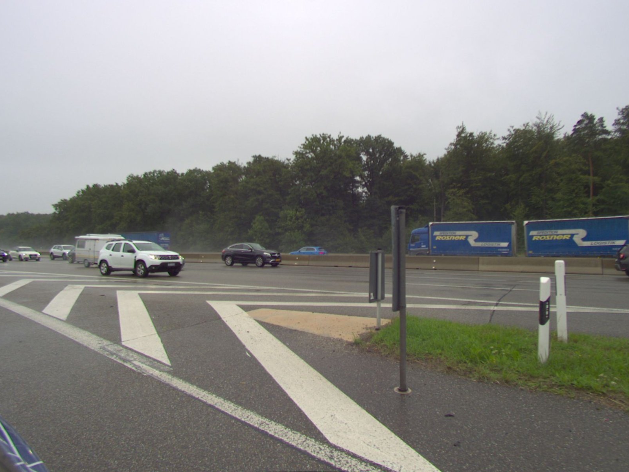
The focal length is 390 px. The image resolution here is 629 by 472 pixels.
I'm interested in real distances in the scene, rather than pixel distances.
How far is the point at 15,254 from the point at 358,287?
41.8m

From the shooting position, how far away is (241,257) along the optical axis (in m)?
28.2

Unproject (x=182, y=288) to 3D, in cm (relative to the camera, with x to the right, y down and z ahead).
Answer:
(-409, 157, 1216)

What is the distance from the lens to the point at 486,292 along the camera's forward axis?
434 inches

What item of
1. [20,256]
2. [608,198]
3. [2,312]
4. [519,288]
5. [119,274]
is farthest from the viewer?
[608,198]

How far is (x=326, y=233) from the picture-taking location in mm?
76292

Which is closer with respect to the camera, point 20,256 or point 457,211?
point 20,256

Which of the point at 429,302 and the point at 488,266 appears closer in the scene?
the point at 429,302

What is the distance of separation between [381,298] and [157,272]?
12.3m

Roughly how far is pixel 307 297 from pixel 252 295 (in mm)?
1612

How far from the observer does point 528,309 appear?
751 cm

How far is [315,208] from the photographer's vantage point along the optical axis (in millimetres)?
79633

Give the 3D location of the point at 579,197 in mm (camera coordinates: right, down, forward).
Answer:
(40339, -5735, 59800)

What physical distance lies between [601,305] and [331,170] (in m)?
70.6

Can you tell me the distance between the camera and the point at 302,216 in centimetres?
7892

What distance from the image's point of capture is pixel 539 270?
21.7 metres

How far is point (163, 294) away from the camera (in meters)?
10.6

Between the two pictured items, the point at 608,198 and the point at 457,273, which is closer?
the point at 457,273

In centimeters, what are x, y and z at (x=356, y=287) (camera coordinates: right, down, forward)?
(135, 159, 1255)

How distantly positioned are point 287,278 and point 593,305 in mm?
11118

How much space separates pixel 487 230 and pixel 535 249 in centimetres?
429

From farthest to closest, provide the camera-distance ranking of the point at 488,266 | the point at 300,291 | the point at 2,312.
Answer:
the point at 488,266
the point at 300,291
the point at 2,312

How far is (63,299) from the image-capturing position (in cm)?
976
